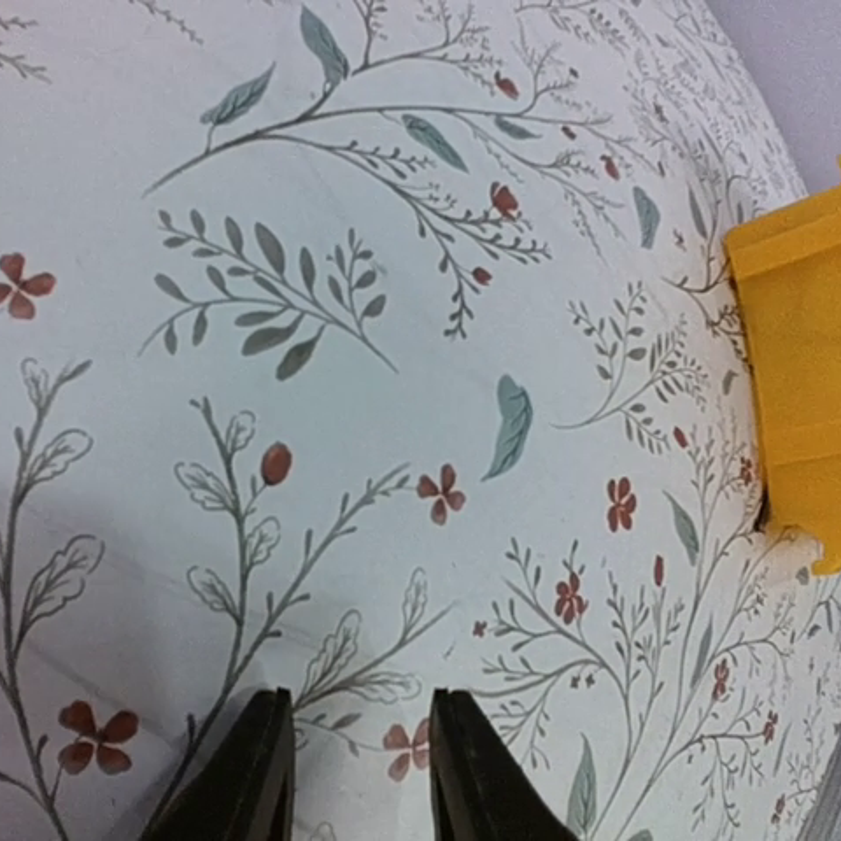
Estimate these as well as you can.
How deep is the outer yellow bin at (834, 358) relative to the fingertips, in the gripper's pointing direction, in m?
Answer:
0.127 metres.
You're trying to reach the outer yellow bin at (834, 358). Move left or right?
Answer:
Right.
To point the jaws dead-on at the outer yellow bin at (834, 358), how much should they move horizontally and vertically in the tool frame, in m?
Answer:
Right 0.200 metres, up 0.023 metres.
